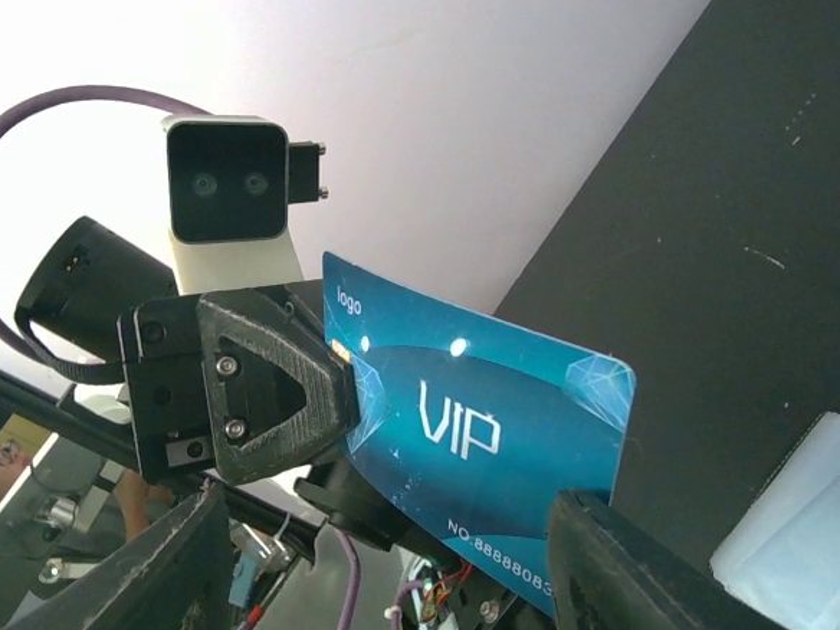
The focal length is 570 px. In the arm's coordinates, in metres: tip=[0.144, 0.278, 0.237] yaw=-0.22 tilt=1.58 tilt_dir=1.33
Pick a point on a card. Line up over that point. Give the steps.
Card: pixel (489, 414)
Going straight down, the gripper lands at: (515, 586)
Error right in the picture ≈ 0.020 m (measured parallel to the ground, though from here the point appears left of the landing spot)
Error up in the picture ≈ 0.014 m
Picture right, in the arm's axes = (cos(yaw), sin(yaw)) = (cos(-0.22), sin(-0.22)) = (0.976, -0.218)
Picture up, in the arm's axes = (-sin(yaw), cos(yaw)) = (0.218, 0.976)
Move = error right · picture right + error up · picture up = 0.020 · (0.976, -0.218) + 0.014 · (0.218, 0.976) = (0.023, 0.009) m
Goal = tip + move = (0.144, 0.278) + (0.023, 0.009) = (0.167, 0.287) m
Length of the move = √(0.023² + 0.009²) = 0.025 m
Lined up already (within 0.02 m)? 0.025 ≥ 0.02, so no
